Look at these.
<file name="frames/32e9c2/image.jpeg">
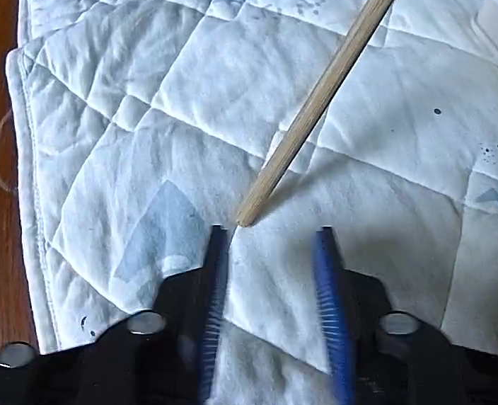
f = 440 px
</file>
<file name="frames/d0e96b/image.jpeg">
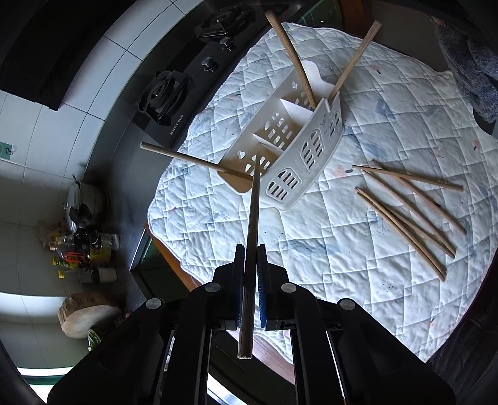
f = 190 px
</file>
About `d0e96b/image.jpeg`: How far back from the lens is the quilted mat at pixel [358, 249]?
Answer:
267 mm
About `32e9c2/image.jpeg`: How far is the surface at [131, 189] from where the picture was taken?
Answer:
171 mm
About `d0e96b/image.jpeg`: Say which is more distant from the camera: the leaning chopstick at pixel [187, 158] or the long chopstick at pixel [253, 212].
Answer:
the leaning chopstick
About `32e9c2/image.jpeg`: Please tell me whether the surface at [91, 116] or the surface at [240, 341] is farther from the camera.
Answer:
the surface at [91, 116]
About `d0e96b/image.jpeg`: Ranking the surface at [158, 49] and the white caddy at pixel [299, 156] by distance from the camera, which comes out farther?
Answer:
the surface at [158, 49]
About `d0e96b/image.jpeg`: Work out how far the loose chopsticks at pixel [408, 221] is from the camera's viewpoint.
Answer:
234 mm
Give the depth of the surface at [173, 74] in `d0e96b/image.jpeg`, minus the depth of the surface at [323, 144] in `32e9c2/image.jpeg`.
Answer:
369 mm
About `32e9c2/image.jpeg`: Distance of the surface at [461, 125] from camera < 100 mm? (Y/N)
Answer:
N
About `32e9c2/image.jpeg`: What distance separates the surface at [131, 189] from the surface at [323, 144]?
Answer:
78 mm
